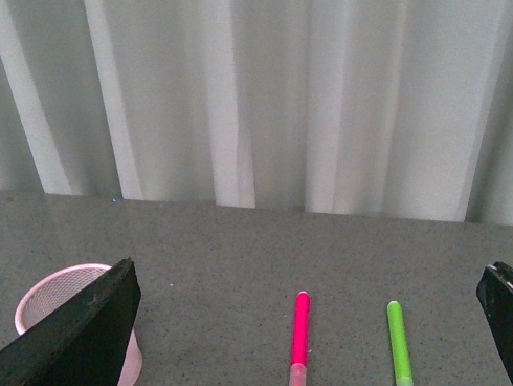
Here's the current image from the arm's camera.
- After mirroring the image left-to-right, would the pink pen at pixel (x=299, y=345) sit to the right or left of the green marker at pixel (x=399, y=369)?
[1] right
[2] left
- 1
- Which direction in the camera image, left or right, would you advise sending the gripper so it ends up farther from the green marker at pixel (x=399, y=369)?
[1] right
[2] left
- 2
